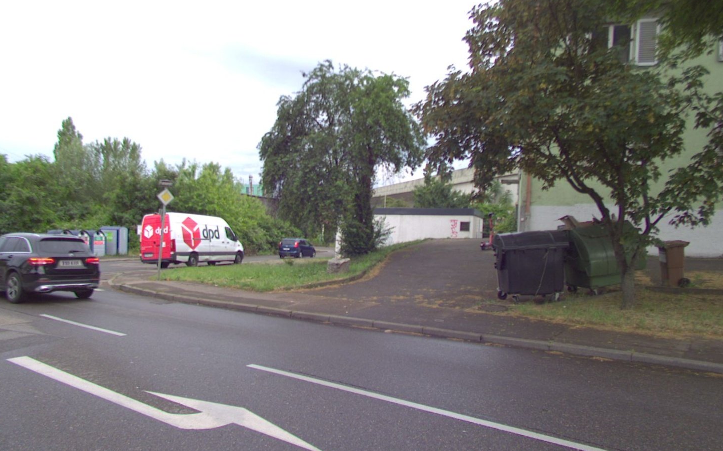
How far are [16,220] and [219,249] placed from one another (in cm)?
1897

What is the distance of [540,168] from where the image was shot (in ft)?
40.0

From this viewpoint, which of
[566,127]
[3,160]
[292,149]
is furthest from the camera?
[3,160]

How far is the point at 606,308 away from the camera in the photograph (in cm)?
950

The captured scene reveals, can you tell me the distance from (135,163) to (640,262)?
134 ft

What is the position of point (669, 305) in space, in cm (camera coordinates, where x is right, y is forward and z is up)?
(549, 944, -141)

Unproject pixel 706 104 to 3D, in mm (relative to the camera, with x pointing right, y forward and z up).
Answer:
(5304, 8257, 1824)

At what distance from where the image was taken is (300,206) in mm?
16621

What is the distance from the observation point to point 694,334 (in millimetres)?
7775

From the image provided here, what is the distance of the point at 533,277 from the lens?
33.5ft

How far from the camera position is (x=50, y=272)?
10138 millimetres

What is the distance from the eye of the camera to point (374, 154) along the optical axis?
16366mm

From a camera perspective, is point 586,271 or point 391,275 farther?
point 391,275

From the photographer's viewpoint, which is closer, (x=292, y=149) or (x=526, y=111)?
(x=526, y=111)

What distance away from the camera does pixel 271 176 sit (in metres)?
17.6

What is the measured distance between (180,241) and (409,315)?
51.9ft

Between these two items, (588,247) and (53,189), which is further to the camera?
(53,189)

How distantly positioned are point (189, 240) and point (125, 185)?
670 inches

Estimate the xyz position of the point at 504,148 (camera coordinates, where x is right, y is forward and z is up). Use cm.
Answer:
(228, 827, 121)

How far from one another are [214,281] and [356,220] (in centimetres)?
606

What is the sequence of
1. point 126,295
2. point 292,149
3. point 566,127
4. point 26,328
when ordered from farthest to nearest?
point 292,149 → point 126,295 → point 566,127 → point 26,328

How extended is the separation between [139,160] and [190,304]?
3452 cm

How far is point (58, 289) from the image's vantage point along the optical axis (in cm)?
1004
